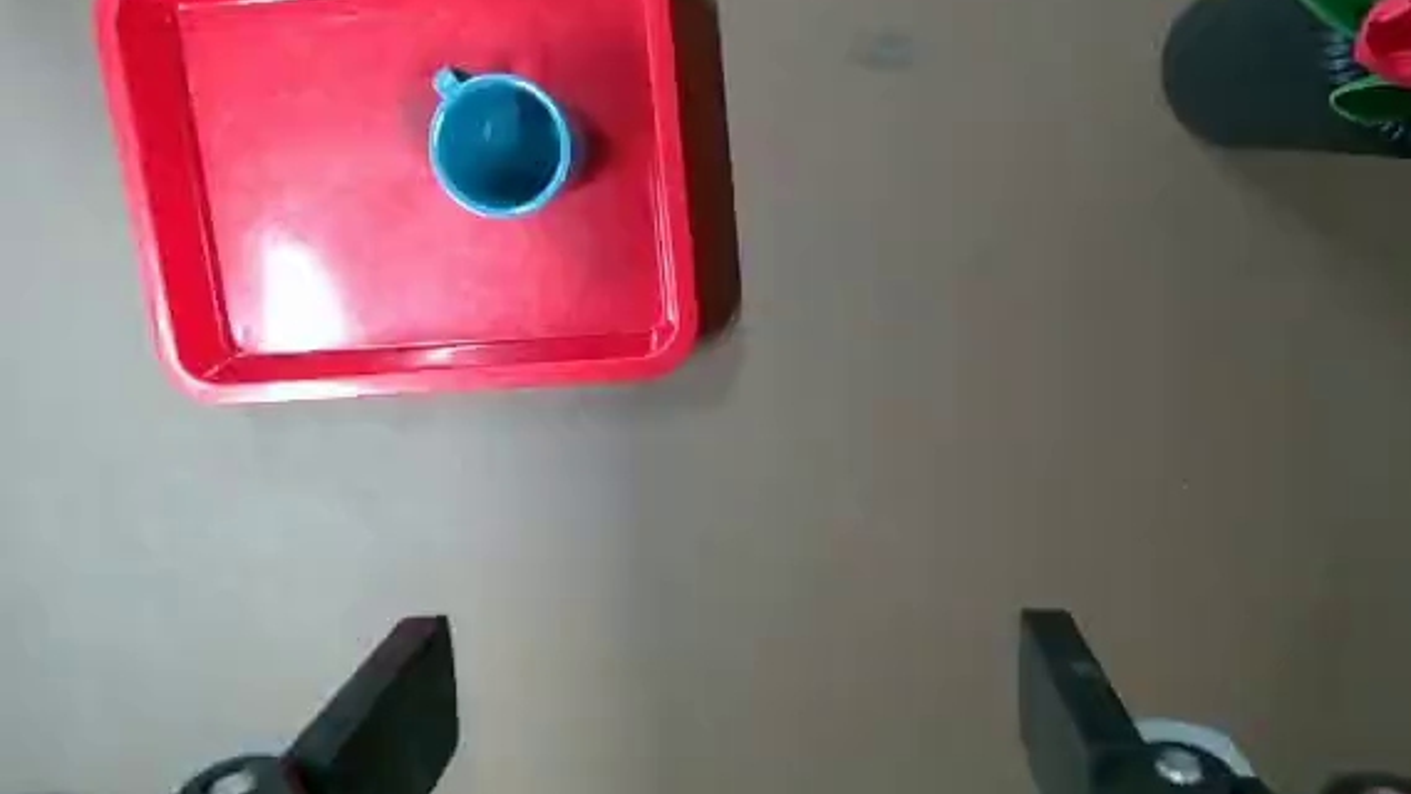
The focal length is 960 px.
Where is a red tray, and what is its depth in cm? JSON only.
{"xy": [326, 244], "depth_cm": 59.2}
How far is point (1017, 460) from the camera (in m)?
0.596
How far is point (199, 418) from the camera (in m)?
0.616
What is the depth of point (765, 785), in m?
0.639
